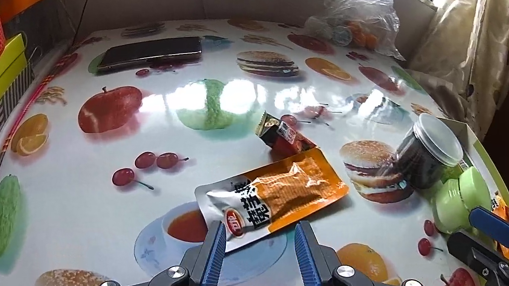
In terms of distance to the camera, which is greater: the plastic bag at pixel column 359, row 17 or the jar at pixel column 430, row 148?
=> the plastic bag
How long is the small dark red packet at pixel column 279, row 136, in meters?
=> about 0.047 m
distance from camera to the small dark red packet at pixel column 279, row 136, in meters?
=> about 0.204 m
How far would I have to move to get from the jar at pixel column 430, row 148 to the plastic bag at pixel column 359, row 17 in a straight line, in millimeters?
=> about 363 mm
